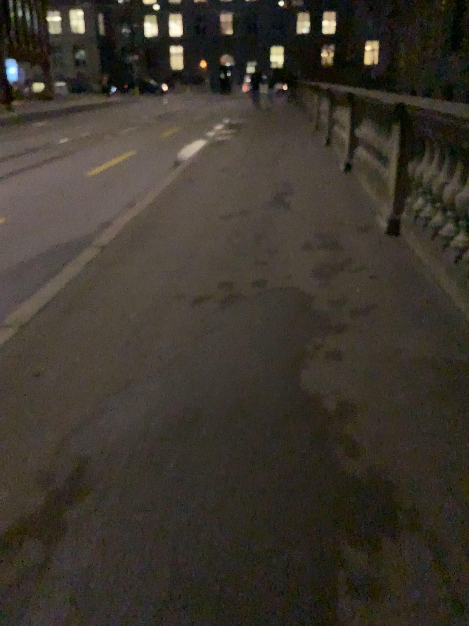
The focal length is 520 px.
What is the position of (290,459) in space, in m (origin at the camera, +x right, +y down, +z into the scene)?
(0.21, 0.57, 1.93)

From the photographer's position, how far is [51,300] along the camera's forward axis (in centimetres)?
352

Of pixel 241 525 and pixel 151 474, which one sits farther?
pixel 151 474

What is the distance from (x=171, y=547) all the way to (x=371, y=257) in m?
2.96

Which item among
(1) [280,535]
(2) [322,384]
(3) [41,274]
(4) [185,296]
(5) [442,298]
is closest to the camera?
(1) [280,535]

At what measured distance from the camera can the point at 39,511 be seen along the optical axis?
68.9 inches

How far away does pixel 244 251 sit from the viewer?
433cm

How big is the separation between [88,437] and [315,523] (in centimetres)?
97

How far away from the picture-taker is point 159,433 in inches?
83.3

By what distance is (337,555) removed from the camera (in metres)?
1.53

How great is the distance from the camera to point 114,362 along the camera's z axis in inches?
105

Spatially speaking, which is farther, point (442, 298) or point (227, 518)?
point (442, 298)

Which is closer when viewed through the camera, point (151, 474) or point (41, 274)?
point (151, 474)

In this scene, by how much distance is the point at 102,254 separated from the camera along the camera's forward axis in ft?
14.7

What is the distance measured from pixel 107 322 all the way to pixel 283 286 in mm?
1203

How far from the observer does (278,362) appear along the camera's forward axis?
8.56 feet

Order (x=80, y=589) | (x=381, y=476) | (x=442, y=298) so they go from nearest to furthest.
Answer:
(x=80, y=589), (x=381, y=476), (x=442, y=298)

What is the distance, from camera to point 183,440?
2.07 meters

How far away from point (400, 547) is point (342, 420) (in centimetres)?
64

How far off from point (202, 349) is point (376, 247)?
2107 millimetres

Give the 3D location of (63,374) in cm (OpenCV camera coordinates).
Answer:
(-84, 34, 258)

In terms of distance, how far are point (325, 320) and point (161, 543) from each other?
1.73 m

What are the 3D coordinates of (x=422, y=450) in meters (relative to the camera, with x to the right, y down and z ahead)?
(0.70, 0.53, 1.94)
